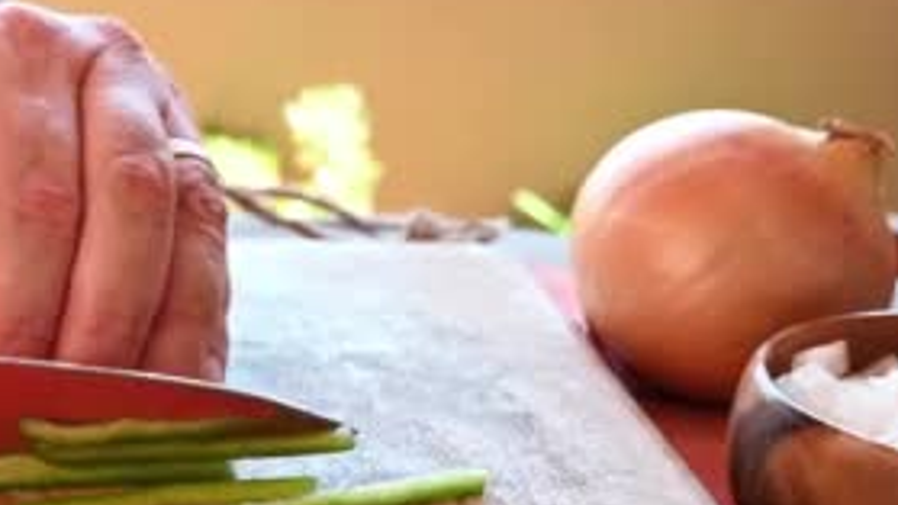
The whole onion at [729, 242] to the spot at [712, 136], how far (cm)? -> about 3.1 centimeters
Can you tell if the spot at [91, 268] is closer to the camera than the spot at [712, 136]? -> yes
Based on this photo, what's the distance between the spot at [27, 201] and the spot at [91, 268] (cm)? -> about 2.1 centimeters
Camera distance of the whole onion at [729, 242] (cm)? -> about 66.5 centimeters
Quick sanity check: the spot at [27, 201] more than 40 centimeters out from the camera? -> yes
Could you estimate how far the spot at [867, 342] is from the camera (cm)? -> about 61.3 centimeters
